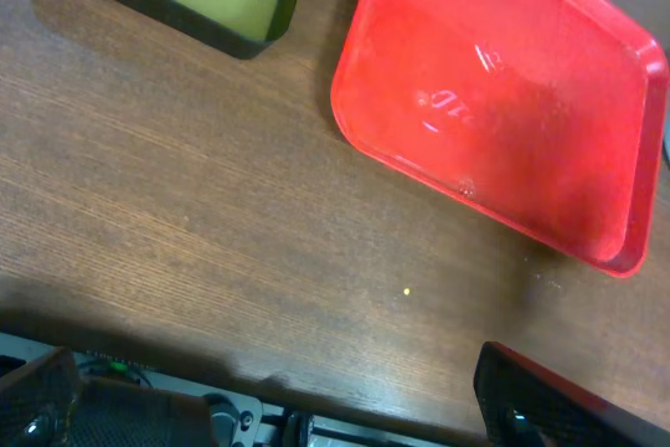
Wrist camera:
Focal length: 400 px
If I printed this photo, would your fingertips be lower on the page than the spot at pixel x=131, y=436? No.
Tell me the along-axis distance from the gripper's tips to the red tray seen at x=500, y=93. About 35.5 cm along the axis.
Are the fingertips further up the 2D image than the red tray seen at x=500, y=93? No.
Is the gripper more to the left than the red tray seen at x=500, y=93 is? yes
